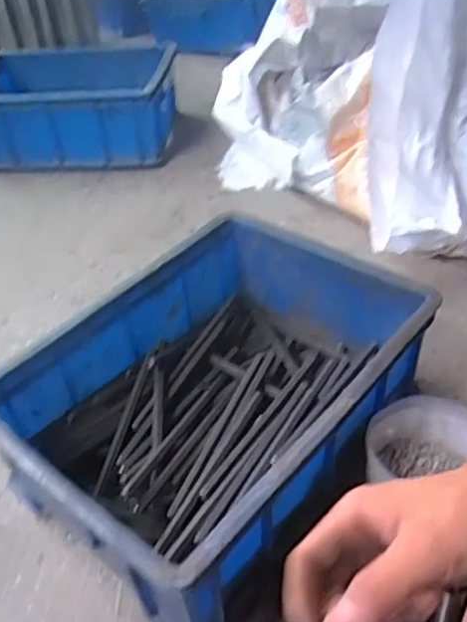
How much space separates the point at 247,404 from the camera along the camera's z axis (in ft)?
2.175

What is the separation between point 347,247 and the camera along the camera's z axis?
101.0 centimetres

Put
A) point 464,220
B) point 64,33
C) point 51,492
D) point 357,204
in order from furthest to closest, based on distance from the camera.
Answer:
point 64,33 > point 357,204 > point 464,220 > point 51,492

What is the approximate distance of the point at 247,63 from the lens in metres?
1.204

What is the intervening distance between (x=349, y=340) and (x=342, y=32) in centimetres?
65.4

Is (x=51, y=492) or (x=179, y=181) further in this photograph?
(x=179, y=181)

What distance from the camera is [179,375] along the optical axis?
0.698 meters

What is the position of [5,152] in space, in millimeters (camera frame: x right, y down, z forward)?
(-450, -312, 1203)

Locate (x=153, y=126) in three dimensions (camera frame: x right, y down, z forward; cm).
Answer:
(-15.4, -35.7, 118.7)

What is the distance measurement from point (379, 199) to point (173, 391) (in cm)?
43.0

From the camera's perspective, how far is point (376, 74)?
103.5 centimetres

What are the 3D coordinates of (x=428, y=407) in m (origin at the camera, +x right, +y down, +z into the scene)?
(0.195, 0.096, 0.617)

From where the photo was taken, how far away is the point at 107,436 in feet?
2.155

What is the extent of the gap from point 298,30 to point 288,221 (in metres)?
0.427

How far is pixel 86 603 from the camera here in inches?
21.84

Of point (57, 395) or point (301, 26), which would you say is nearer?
point (57, 395)

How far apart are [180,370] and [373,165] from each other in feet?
1.498

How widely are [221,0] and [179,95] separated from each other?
258mm

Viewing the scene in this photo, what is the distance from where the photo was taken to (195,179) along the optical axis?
1.132 metres

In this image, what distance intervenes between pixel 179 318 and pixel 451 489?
1.579 feet

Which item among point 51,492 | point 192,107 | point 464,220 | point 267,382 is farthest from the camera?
point 192,107

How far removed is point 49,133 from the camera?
3.771 feet

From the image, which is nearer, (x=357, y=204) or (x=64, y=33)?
(x=357, y=204)
